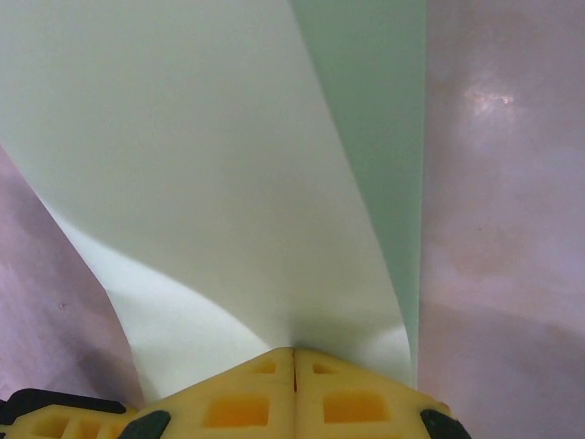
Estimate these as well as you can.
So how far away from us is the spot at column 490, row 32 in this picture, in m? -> 0.053m.
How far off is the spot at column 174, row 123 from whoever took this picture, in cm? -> 8.5cm.
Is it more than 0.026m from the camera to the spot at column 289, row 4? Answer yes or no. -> Yes.
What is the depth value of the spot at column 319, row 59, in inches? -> 2.5in.
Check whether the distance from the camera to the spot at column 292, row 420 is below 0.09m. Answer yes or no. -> Yes.
